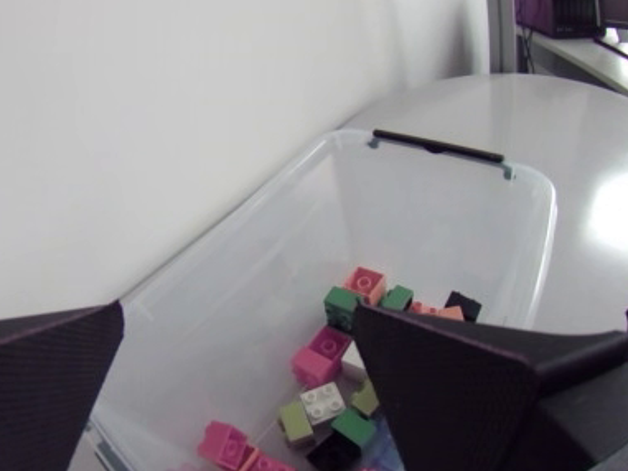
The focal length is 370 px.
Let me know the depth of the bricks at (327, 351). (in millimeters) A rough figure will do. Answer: 326 mm
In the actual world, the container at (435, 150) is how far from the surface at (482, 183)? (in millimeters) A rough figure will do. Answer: 41 mm
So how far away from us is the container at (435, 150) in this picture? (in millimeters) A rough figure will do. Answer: 257 mm
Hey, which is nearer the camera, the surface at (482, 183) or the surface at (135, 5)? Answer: The surface at (482, 183)
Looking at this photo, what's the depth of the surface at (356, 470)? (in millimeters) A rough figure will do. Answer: 243 mm
